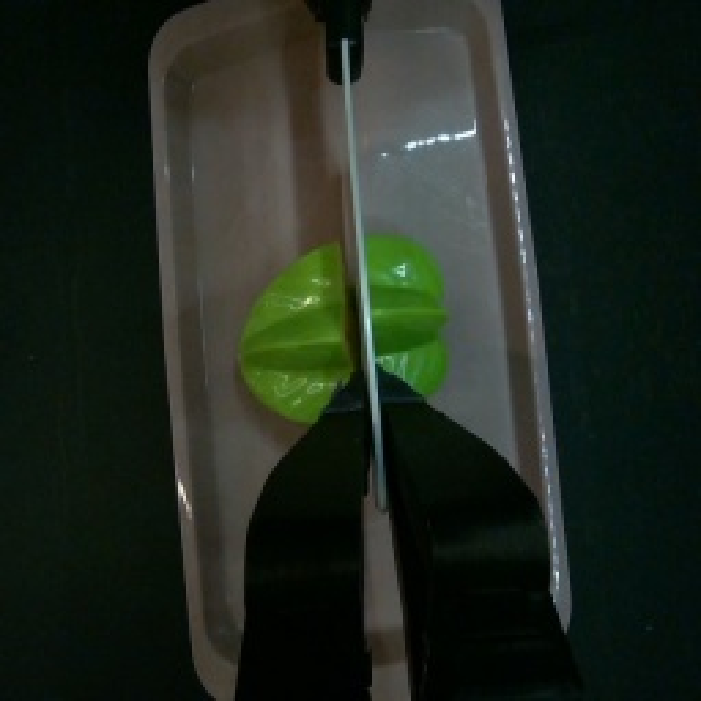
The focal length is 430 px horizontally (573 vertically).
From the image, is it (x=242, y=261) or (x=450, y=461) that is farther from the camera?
(x=242, y=261)

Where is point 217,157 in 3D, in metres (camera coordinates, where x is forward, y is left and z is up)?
(0.183, 0.058, 0.061)

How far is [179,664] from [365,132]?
182mm

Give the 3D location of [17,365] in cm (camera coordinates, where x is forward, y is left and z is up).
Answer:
(18.5, 14.6, -0.6)

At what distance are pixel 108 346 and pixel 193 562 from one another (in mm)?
80

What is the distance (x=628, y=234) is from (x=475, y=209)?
64 millimetres

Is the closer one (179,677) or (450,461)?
(450,461)

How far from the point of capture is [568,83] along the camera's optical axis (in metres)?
0.180

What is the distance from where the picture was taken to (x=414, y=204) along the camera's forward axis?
17.9 cm

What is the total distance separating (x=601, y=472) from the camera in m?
0.171

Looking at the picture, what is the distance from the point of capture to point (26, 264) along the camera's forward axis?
188 mm

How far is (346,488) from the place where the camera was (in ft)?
0.270

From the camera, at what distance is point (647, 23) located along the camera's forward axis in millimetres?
181

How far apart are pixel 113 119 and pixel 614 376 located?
231 millimetres

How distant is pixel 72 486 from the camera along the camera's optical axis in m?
0.181

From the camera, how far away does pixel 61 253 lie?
7.41 inches

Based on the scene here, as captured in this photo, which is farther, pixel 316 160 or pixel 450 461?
pixel 316 160
